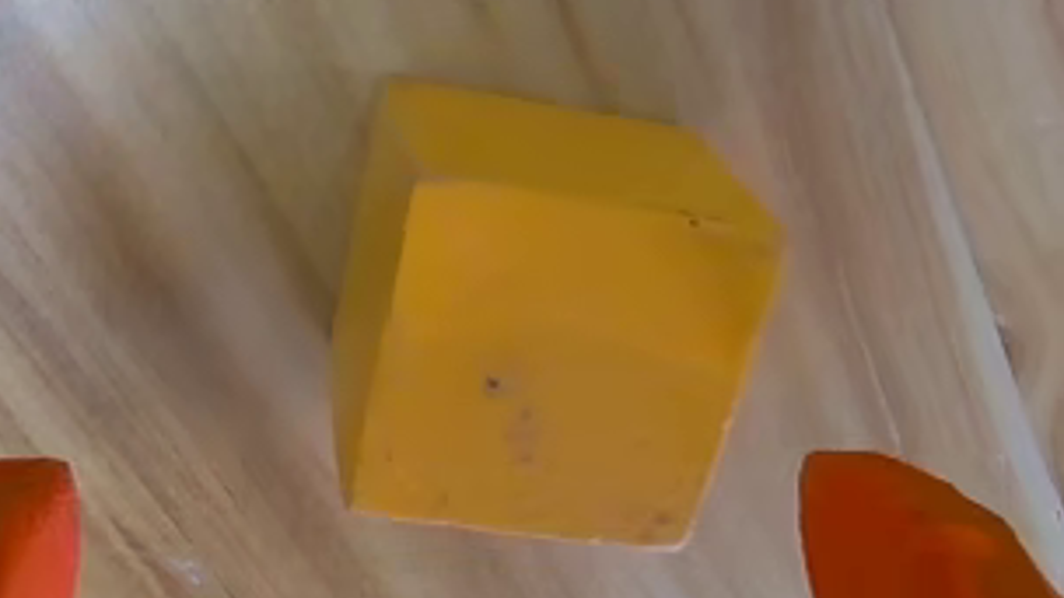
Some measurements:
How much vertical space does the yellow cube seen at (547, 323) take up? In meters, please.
0.039
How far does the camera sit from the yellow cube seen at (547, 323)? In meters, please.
0.143
